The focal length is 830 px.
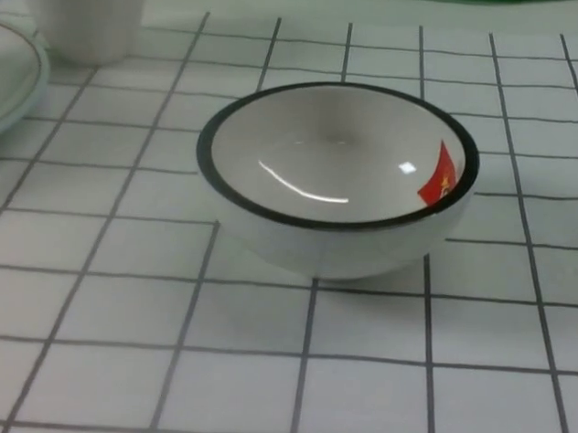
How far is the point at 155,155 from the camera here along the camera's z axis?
432 mm

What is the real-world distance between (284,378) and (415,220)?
76mm

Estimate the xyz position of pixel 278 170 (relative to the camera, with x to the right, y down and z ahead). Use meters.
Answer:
(-0.005, -0.021, 0.378)

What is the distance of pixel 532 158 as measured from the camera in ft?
1.419

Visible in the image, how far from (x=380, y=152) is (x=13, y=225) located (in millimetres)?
166

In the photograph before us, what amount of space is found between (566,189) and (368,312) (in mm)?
141

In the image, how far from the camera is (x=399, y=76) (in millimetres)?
508

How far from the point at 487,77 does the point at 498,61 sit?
2.4 centimetres

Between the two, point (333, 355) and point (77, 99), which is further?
point (77, 99)

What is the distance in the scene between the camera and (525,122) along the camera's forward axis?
1.520 feet

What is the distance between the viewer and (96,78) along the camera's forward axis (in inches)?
19.63

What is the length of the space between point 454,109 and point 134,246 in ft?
0.671

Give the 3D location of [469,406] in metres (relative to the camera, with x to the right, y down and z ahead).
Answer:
(0.066, 0.070, 0.297)

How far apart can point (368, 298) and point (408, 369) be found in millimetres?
43

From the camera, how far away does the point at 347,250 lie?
0.303m

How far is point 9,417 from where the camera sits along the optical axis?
29.9 centimetres

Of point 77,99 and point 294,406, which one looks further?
point 77,99

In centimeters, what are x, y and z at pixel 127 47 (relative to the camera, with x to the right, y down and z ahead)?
(-9.3, -9.9, 51.0)

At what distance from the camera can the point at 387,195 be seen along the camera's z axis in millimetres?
377

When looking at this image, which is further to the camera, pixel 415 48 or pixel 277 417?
pixel 415 48

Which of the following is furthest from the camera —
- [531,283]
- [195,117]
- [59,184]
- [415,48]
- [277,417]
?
[415,48]

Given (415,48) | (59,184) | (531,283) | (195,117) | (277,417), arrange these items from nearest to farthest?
1. (277,417)
2. (531,283)
3. (59,184)
4. (195,117)
5. (415,48)

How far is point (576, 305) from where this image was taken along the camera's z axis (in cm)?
33.9
